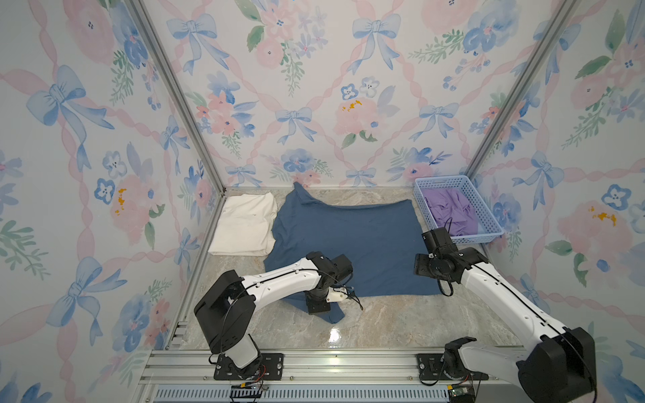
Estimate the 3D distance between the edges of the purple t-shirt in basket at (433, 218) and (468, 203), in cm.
20.7
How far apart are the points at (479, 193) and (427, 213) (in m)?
0.269
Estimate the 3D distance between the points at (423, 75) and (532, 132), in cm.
41.2
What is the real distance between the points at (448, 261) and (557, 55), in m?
0.734
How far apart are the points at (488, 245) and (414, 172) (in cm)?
45.2
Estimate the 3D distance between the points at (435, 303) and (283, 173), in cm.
84.5
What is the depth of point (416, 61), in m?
0.835
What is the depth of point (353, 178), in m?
1.234
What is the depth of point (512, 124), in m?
0.935
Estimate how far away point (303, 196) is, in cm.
119.2
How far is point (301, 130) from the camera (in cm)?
103.0
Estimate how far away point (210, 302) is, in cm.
46.4
